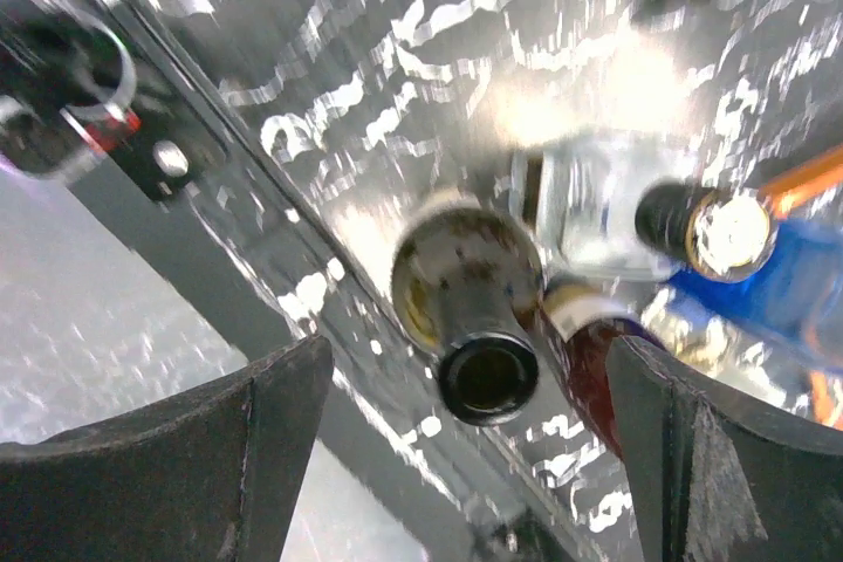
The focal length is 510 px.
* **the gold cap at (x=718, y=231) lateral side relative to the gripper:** right
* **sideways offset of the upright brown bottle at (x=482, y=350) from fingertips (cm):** right: 0.3
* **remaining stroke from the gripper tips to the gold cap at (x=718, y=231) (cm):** 2.6
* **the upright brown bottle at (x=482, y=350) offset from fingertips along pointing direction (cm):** 0.6
